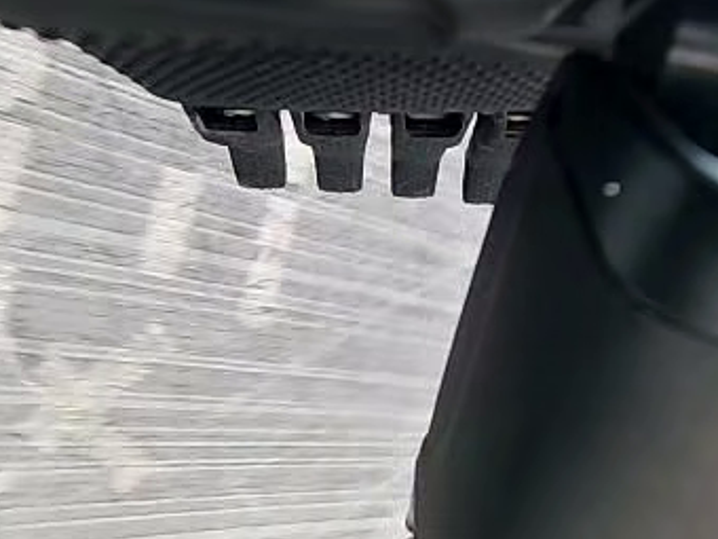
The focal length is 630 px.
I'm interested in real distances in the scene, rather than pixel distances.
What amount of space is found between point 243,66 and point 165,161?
2.003 feet

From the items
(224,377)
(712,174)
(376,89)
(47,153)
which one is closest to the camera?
(712,174)

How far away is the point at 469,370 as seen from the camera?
61 millimetres

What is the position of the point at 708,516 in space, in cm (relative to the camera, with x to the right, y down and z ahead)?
(2.8, 2.0, 4.8)

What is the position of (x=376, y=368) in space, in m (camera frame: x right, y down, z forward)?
(0.027, 0.135, 0.850)

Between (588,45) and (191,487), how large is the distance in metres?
0.739

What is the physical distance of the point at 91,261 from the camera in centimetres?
62.2

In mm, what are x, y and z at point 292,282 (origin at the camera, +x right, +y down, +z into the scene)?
(-77, 15, 756)

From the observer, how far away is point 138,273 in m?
0.650

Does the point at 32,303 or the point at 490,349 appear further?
the point at 32,303

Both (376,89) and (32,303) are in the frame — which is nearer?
(376,89)

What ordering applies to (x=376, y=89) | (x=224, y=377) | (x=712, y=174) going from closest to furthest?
1. (x=712, y=174)
2. (x=376, y=89)
3. (x=224, y=377)

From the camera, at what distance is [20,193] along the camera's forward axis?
0.578 m

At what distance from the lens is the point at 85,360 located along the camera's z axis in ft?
2.064

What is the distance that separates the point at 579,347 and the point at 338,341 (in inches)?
30.07

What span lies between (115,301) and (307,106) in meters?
0.599

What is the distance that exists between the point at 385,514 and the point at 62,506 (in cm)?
43.9

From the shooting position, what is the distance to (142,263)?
0.651 meters

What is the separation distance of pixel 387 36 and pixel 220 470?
0.740 metres

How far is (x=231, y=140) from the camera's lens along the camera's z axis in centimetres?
12.5

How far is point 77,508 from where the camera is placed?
64.2cm

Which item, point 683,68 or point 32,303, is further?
point 32,303

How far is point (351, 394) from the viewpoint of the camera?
829 mm
